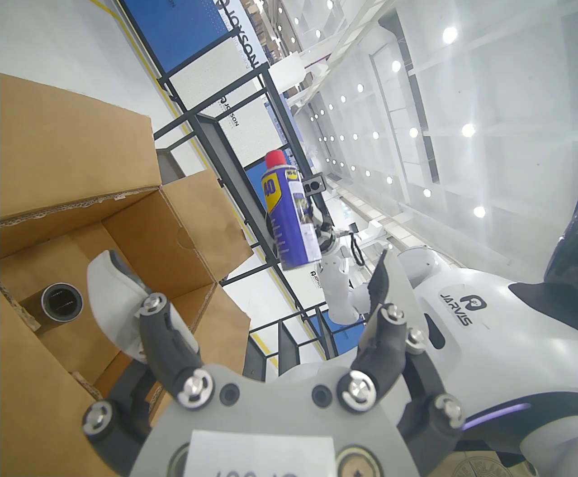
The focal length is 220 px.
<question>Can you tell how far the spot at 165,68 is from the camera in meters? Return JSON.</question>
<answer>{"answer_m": 2.43}</answer>
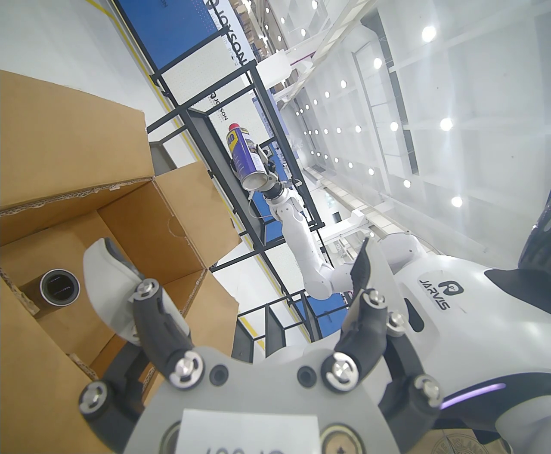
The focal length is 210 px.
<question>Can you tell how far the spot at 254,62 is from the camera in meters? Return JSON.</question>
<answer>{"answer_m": 0.77}</answer>
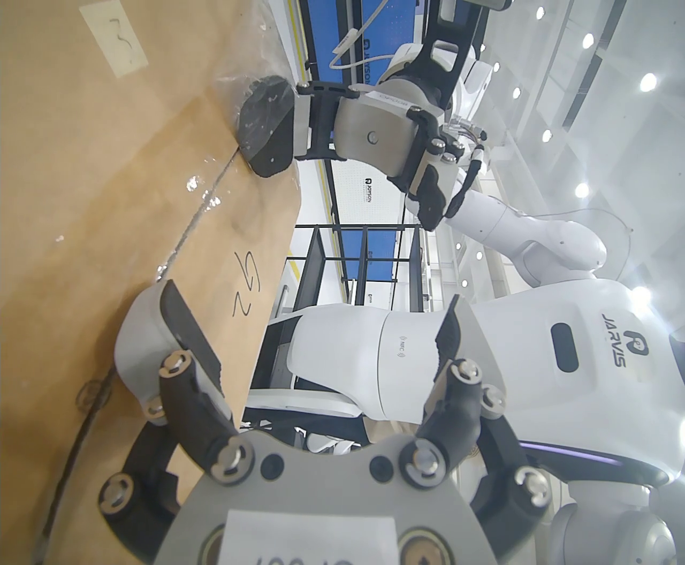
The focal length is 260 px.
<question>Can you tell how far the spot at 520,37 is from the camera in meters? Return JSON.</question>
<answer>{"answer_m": 3.85}</answer>
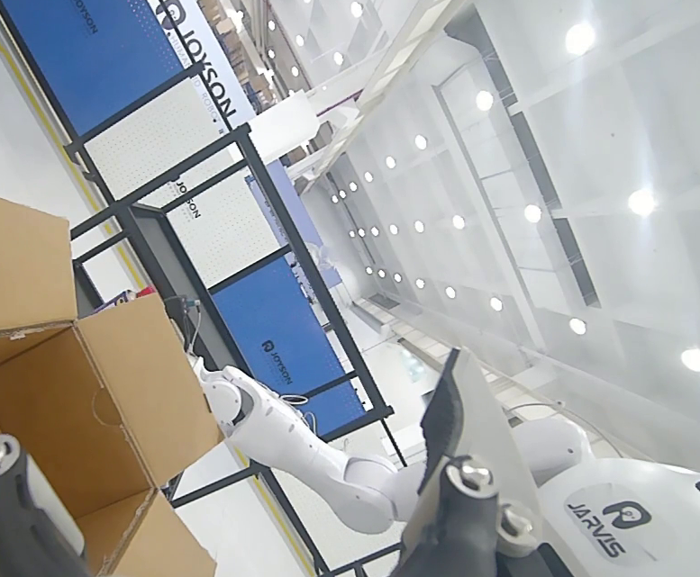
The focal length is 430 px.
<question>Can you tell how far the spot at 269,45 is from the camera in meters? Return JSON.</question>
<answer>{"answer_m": 6.11}</answer>
